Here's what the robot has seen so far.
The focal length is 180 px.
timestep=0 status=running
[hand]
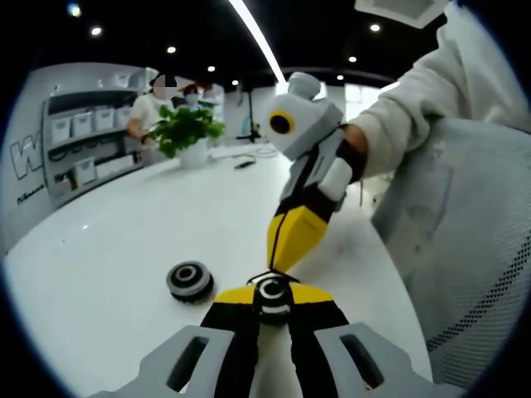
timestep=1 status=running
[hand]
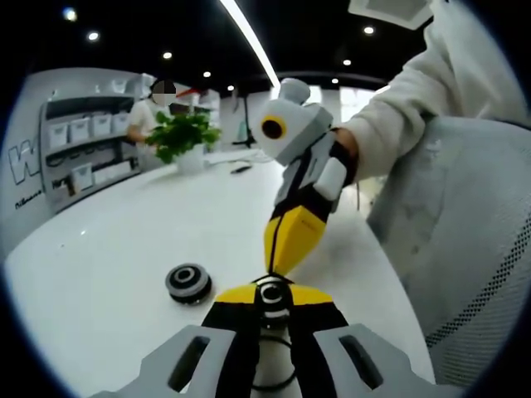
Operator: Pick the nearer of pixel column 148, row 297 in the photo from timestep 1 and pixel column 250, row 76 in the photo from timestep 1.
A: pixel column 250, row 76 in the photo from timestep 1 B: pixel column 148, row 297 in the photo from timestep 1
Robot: B
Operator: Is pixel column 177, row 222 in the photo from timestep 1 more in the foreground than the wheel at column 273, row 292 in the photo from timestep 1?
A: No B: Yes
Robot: A
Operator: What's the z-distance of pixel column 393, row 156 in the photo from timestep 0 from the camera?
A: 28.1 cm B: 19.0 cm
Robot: B
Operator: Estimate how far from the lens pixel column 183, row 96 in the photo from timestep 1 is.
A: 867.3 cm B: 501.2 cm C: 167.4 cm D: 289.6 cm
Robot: D
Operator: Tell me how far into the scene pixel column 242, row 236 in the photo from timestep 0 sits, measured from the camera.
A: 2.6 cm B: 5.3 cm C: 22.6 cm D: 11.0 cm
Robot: C
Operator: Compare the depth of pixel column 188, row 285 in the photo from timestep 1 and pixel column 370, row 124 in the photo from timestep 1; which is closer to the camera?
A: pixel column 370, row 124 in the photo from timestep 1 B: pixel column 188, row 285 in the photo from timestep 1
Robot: B
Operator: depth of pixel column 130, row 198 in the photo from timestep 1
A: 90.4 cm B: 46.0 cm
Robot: B
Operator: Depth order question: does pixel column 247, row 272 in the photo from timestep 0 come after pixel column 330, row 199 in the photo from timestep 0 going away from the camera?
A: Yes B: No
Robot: A
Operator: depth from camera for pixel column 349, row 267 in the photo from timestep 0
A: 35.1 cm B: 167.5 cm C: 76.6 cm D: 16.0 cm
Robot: D
